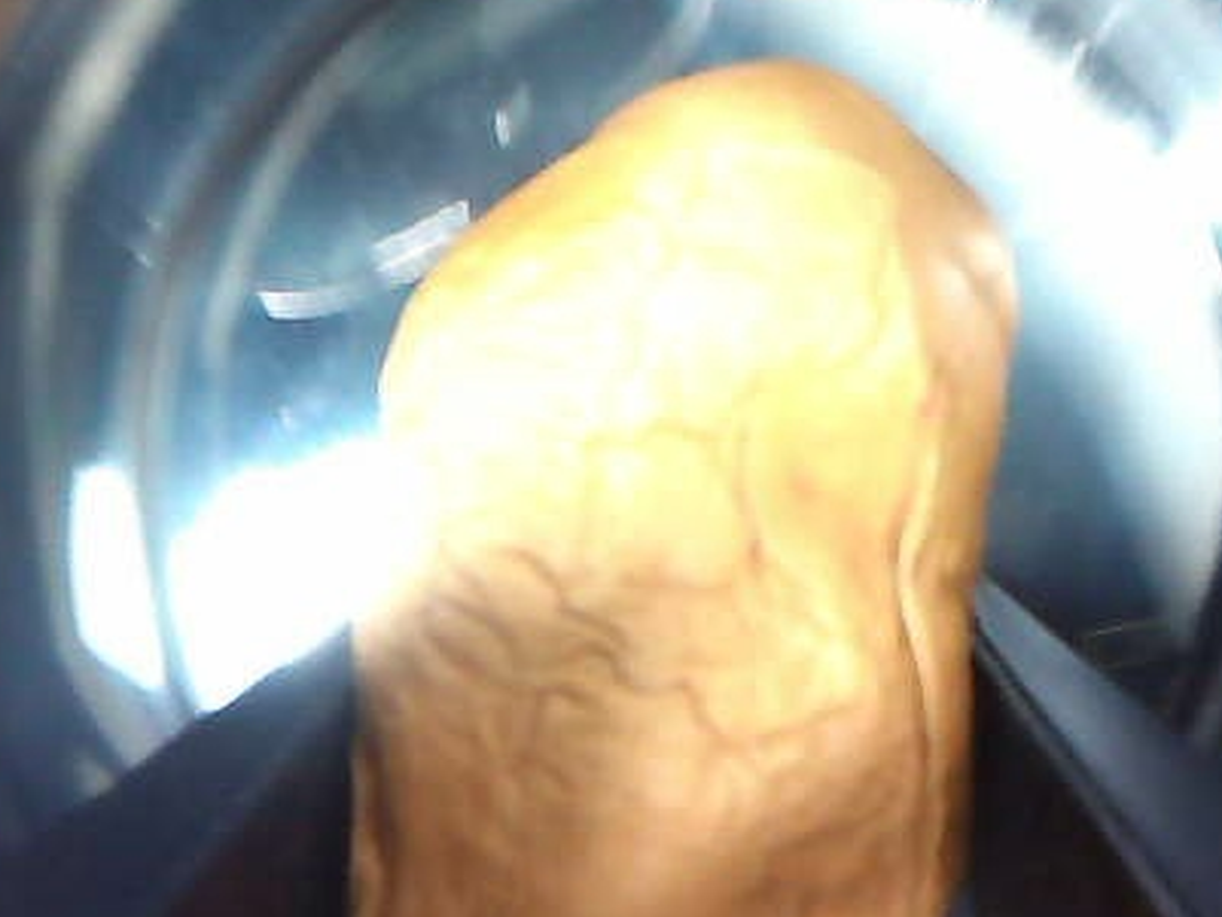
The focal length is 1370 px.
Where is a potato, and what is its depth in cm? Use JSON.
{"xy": [681, 574], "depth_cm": 9.5}
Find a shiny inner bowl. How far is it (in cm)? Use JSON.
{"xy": [120, 175], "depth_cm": 16.3}
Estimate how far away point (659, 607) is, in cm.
9.4
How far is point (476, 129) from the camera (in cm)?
16.6
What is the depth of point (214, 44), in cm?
16.2
